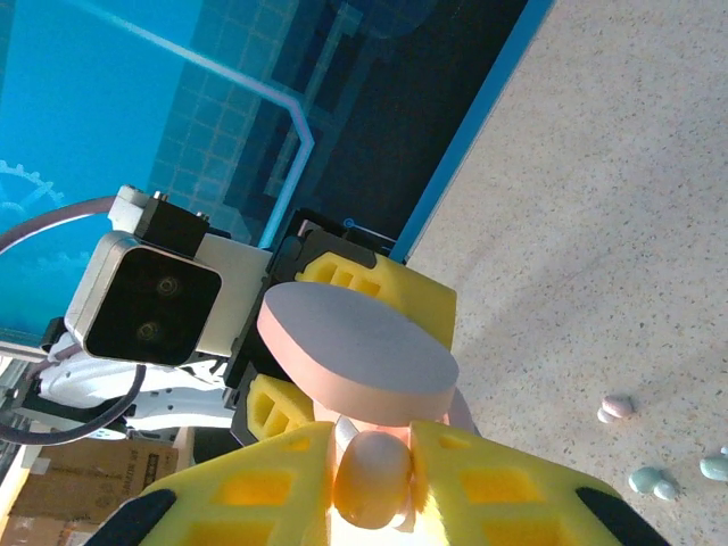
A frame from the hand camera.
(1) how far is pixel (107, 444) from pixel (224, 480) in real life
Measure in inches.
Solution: 88.6 in
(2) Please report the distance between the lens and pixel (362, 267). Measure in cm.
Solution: 15.1 cm
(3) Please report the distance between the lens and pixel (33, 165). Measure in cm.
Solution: 61.5 cm
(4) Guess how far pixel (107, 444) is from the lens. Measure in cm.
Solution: 190.8 cm
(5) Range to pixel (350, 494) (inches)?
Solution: 3.3 in
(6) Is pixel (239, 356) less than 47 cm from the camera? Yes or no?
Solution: Yes
